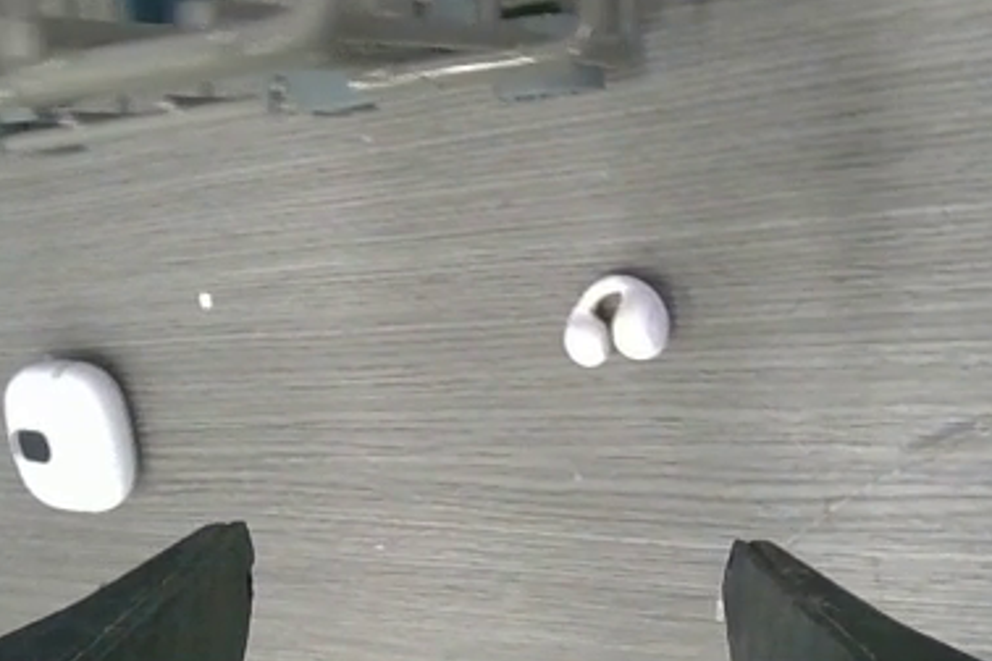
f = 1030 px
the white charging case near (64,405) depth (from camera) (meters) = 0.340
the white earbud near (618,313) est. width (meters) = 0.026
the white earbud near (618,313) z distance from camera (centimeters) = 26.6
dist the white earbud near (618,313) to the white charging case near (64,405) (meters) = 0.192
